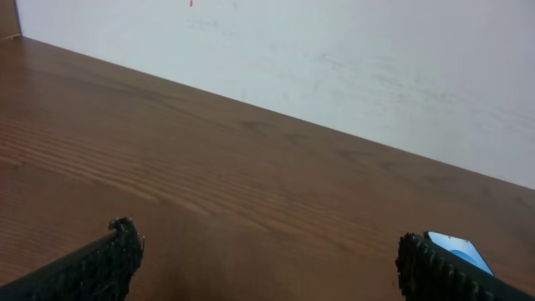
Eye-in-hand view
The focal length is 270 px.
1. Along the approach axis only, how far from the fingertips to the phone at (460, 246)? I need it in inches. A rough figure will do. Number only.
8
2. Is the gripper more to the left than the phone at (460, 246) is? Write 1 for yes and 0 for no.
1
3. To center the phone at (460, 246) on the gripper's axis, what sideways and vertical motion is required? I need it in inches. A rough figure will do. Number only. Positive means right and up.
(11, -9)
